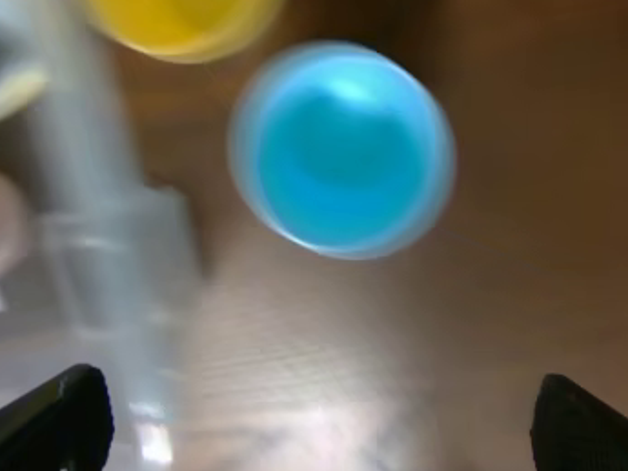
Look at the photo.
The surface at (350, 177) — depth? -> 0.294 meters.
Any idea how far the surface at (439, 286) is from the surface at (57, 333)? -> 0.213 meters.
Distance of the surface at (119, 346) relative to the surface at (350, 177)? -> 0.161 meters.
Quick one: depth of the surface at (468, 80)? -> 0.289 meters.
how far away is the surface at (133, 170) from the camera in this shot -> 0.309 meters.
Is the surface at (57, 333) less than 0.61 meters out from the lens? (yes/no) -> Yes.
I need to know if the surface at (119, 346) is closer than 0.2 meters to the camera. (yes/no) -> No.
